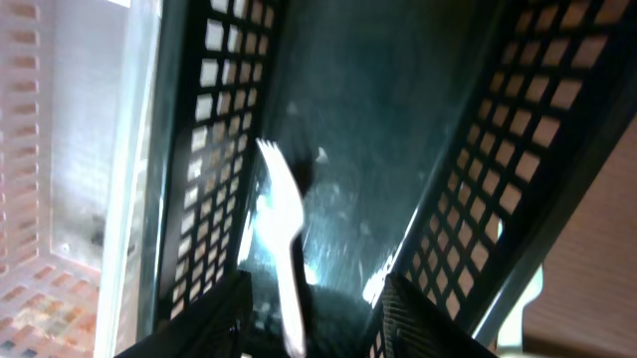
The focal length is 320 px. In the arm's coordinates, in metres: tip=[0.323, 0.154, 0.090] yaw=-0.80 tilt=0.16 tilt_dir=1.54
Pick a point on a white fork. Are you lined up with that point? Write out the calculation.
White fork: at (286, 215)
Spot straight below the gripper: (335, 185)
Error right in the picture ~ -0.029 m
Error up in the picture ~ -0.020 m
Picture right, in the arm's axes = (cos(yaw), sin(yaw)) = (cos(-0.80), sin(-0.80)) = (0.697, -0.717)
Picture up, in the arm's axes = (-sin(yaw), cos(yaw)) = (0.717, 0.697)
Move = error right * picture right + error up * picture up = -0.029 * (0.697, -0.717) + (-0.020) * (0.717, 0.697) = (-0.035, 0.007) m
Target = tip + move = (0.323, 0.154) + (-0.035, 0.007) = (0.288, 0.161) m
Distance to move = sqrt((-0.035)**2 + 0.007**2) = 0.036 m
Lined up (within 0.02 m)? 0.036 >= 0.02, so no
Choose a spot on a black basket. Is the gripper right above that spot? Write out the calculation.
Black basket: at (540, 92)
Spot straight below the gripper: (335, 185)
Error right in the picture ~ 0.077 m
Error up in the picture ~ 0.056 m
Picture right, in the arm's axes = (cos(yaw), sin(yaw)) = (cos(-0.80), sin(-0.80)) = (0.697, -0.717)
Picture up, in the arm's axes = (-sin(yaw), cos(yaw)) = (0.717, 0.697)
Move = error right * picture right + error up * picture up = 0.077 * (0.697, -0.717) + 0.056 * (0.717, 0.697) = (0.094, -0.016) m
Target = tip + move = (0.323, 0.154) + (0.094, -0.016) = (0.417, 0.138) m
Distance to move = sqrt(0.094**2 + (-0.016)**2) = 0.095 m
Lined up (within 0.02 m)? 0.095 >= 0.02, so no
